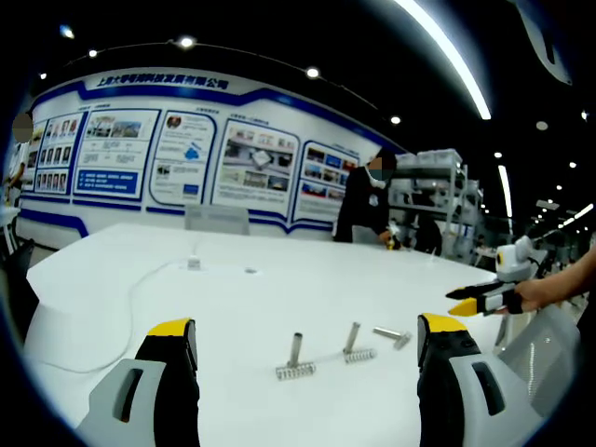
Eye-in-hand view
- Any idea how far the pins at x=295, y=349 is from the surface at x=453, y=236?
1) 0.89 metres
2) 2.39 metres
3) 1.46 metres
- 2) 2.39 metres
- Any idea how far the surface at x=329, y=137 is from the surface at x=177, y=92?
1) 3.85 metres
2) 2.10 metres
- 2) 2.10 metres
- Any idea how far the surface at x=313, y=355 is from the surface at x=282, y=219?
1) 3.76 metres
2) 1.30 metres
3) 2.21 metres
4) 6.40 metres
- 3) 2.21 metres
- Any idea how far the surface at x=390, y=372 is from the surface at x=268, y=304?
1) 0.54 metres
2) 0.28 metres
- 2) 0.28 metres
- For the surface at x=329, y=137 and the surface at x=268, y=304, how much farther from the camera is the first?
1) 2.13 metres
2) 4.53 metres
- 1) 2.13 metres
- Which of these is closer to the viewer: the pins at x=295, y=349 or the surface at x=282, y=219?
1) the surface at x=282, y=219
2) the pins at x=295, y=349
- 2) the pins at x=295, y=349
